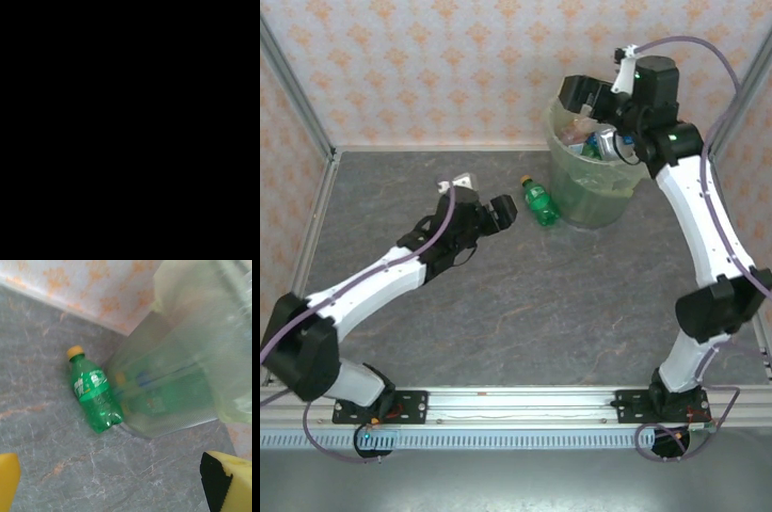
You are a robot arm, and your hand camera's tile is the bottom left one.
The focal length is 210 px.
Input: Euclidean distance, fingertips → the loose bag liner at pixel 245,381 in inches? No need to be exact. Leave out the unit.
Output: 8
